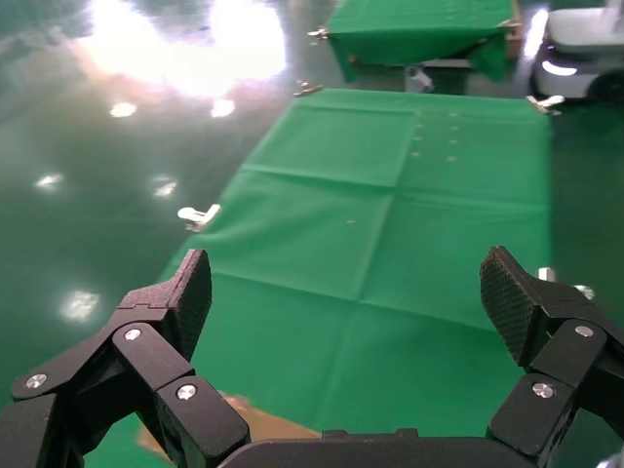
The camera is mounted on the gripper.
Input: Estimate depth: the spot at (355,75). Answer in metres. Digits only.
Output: 1.260
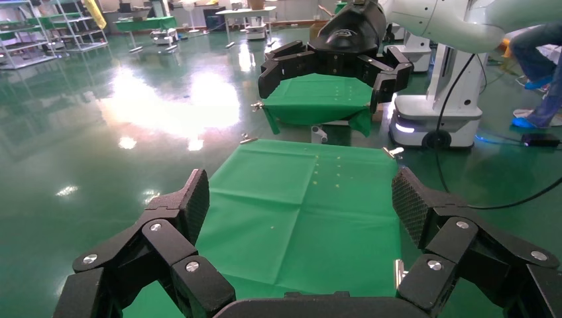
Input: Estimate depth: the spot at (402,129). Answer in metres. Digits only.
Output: 2.104
